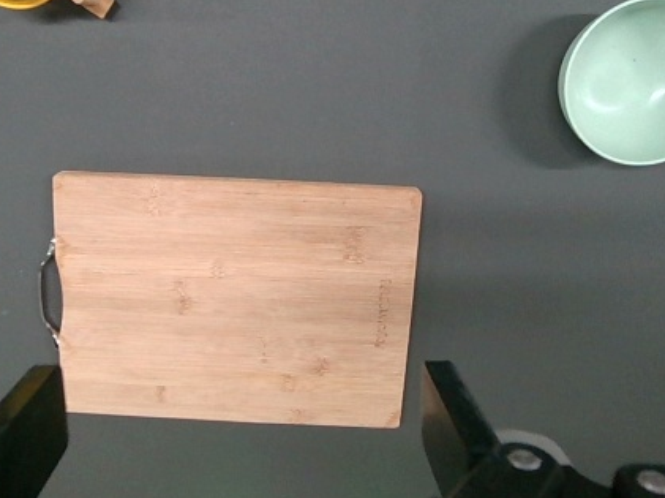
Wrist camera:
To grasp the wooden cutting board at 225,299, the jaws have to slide left.
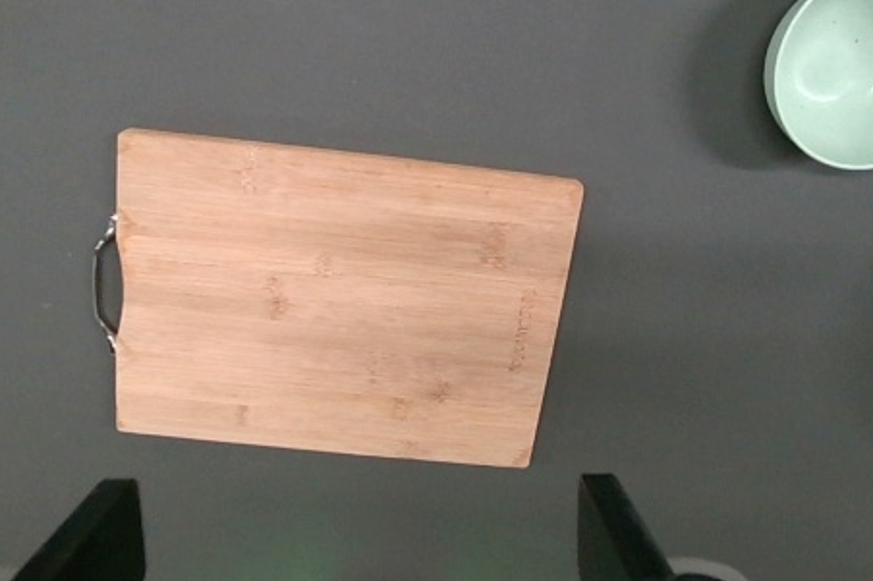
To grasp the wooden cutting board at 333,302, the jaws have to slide left.
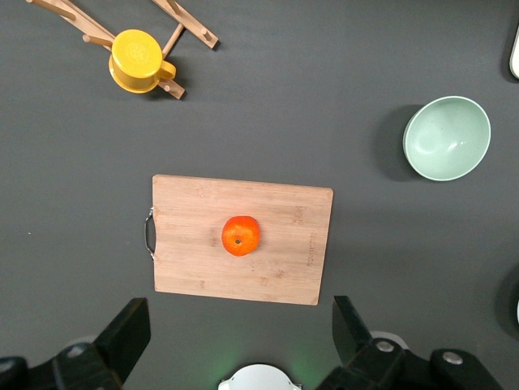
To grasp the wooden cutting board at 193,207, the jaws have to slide left.
